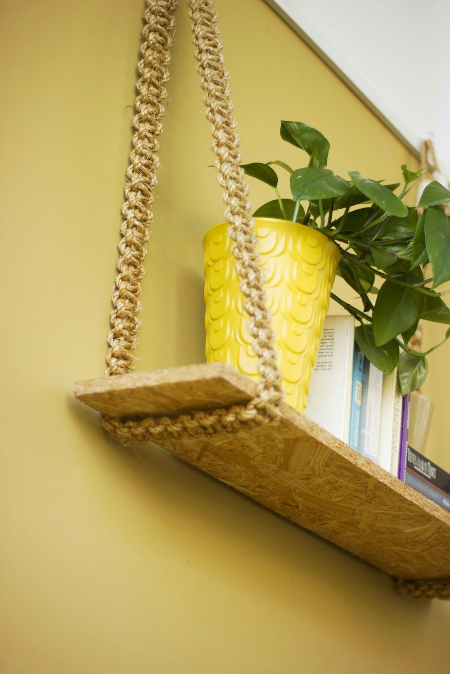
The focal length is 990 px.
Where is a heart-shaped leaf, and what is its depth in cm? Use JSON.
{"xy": [394, 311], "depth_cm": 127.8}
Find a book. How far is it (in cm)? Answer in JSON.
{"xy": [332, 377], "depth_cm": 128.1}
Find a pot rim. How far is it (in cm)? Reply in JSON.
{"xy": [275, 223], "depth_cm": 119.7}
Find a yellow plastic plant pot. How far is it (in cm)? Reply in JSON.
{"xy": [285, 294], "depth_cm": 118.2}
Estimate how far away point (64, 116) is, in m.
1.209
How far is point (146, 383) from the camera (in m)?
1.017
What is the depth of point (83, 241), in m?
1.194
